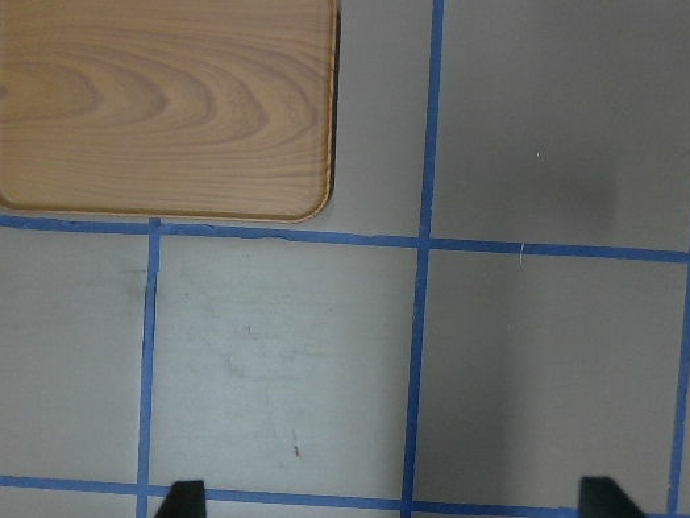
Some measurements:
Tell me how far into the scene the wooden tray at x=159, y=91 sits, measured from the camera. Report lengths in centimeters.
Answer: 54.0
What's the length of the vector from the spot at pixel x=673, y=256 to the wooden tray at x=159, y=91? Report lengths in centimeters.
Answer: 47.8
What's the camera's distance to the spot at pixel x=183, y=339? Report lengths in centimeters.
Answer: 54.6
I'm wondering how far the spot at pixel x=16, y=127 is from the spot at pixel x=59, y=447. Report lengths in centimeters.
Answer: 29.0
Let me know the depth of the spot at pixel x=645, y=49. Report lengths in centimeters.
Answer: 53.7
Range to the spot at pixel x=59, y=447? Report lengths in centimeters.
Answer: 54.9
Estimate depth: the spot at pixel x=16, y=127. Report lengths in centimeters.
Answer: 54.1
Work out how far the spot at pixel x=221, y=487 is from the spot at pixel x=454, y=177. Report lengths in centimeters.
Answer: 34.9
